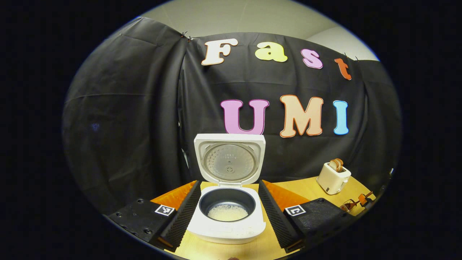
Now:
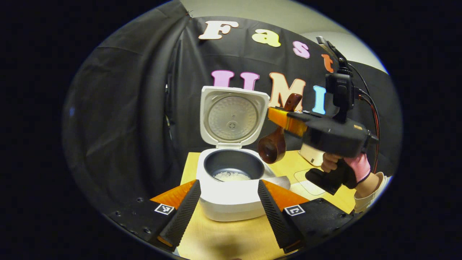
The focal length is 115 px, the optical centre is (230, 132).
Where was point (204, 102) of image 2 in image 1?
[198, 150]
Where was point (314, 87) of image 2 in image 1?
[334, 103]
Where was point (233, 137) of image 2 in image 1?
[233, 178]
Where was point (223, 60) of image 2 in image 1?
[229, 87]
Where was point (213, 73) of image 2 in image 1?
[222, 104]
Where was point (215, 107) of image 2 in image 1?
[210, 154]
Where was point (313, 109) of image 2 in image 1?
[335, 130]
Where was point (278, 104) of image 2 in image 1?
[293, 132]
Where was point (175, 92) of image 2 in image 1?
[186, 127]
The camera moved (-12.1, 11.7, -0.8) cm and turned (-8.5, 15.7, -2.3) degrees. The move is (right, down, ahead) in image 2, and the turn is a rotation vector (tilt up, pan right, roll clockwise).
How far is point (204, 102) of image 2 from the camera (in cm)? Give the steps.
Same point in image 1: (198, 150)
Lens distortion: too large to triangulate
Estimated depth ≈ 33.5 cm
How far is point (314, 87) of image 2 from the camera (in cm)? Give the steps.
Same point in image 1: (334, 103)
Lens distortion: too large to triangulate
Estimated depth ≈ 66.9 cm
